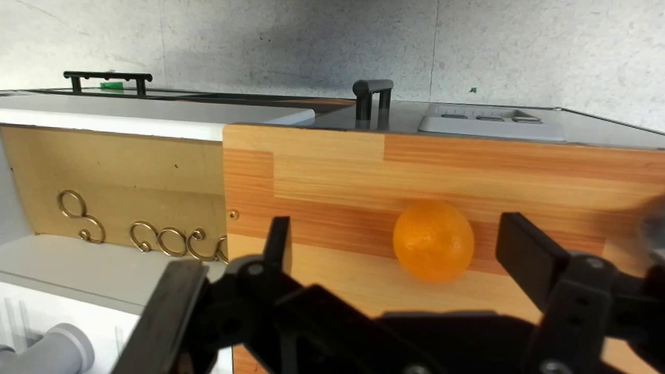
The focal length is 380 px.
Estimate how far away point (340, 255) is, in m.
0.249
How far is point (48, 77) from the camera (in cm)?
95.9
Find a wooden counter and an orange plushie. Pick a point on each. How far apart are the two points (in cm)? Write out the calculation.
Wooden counter: at (332, 174), depth ~ 23.4 cm
Orange plushie: at (434, 241), depth ~ 20.8 cm
Difference across the image ~ 6.7 cm
Depth difference = 23.4 - 20.8 = 2.6 cm
Straight-line distance = sqrt(difference across the image**2 + depth difference**2) = sqrt(6.7**2 + 2.6**2) = 7.2 cm
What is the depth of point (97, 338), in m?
0.336
